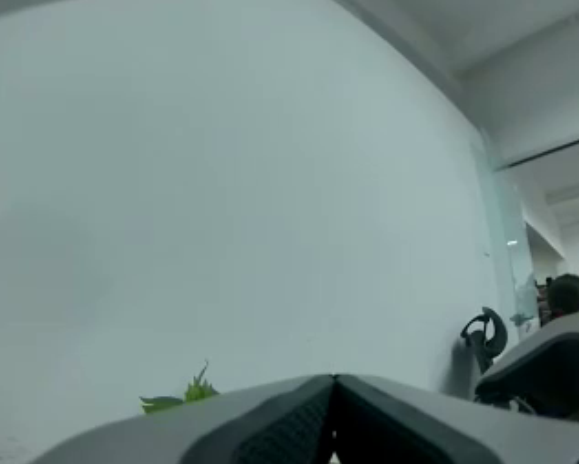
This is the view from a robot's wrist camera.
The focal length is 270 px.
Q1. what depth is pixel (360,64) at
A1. About 1024mm.

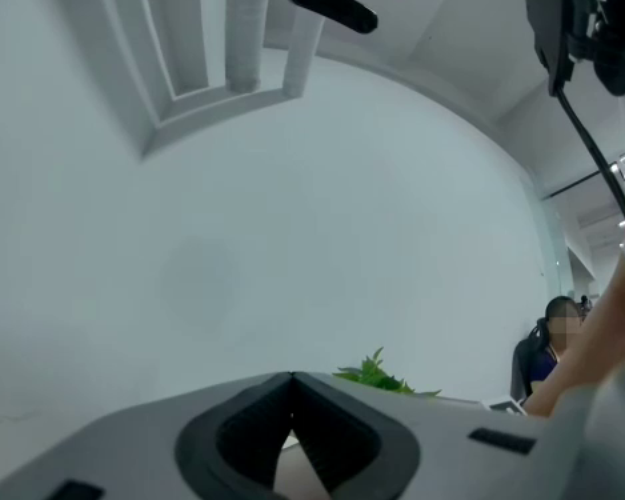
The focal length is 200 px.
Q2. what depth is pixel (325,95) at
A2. About 804mm.

